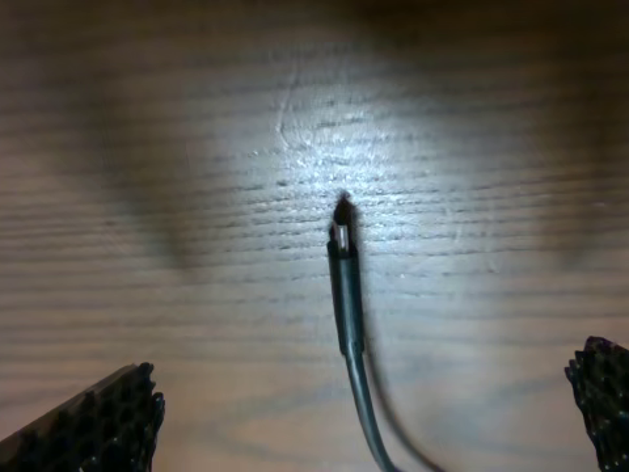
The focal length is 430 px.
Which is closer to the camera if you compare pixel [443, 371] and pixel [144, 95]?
pixel [144, 95]
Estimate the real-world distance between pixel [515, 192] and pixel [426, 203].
0.8 inches
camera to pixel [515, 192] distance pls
3.5 inches
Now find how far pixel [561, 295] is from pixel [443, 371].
1.7 inches
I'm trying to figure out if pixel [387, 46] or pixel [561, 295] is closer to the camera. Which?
pixel [387, 46]
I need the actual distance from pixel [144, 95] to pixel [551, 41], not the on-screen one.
3.0 inches
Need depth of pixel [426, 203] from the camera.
3.7 inches
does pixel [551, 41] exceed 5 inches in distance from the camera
no
